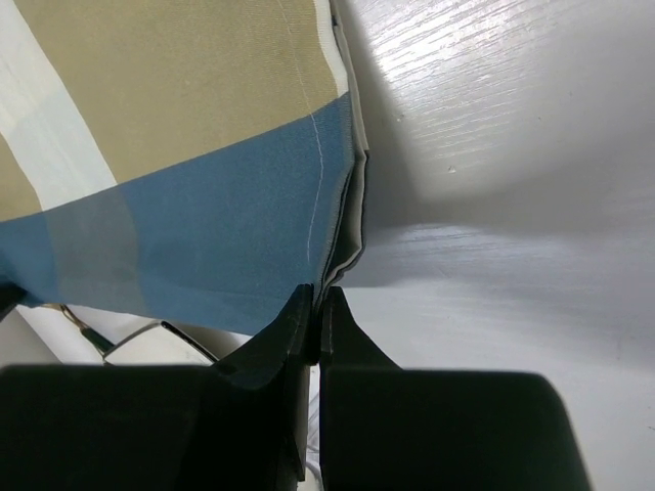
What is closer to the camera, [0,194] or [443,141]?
[443,141]

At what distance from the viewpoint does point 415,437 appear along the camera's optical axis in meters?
0.030

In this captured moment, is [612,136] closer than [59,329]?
Yes

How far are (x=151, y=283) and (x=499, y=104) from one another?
237mm

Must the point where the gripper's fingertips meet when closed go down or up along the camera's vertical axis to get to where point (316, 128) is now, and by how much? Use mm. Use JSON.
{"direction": "up", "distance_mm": 60}

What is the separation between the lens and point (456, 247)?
0.472 ft

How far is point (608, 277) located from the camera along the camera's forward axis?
12.1 centimetres

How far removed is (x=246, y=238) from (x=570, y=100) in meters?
0.138

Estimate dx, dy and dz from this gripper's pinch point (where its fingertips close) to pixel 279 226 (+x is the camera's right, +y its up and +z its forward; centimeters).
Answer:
(-1.9, 2.6, 2.4)

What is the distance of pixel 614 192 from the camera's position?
0.355 ft

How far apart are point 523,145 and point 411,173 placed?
37 millimetres

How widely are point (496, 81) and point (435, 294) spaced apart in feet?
0.274

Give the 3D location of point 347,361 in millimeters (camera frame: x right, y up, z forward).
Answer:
(2, -23, 79)

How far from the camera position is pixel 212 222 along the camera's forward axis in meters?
0.199

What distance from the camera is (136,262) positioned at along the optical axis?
267 mm

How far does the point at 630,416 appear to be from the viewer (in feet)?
0.471

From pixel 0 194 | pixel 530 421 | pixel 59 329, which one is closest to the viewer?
pixel 530 421

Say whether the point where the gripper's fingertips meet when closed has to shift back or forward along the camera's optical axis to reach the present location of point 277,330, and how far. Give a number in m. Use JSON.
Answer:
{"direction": "back", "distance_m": 0.051}

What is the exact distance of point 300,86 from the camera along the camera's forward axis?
13.8 centimetres

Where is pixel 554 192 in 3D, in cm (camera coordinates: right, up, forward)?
(6.4, 1.5, 11.7)

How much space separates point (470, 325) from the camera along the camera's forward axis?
6.32 inches

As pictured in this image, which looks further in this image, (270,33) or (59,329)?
(59,329)

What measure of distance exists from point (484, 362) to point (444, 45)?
0.405ft

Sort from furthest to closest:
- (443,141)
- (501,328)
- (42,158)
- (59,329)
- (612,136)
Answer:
(59,329), (42,158), (501,328), (443,141), (612,136)

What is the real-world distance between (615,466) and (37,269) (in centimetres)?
44.5

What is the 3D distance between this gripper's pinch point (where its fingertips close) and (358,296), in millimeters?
41

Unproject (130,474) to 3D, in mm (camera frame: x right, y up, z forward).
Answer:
(-15, -17, 28)
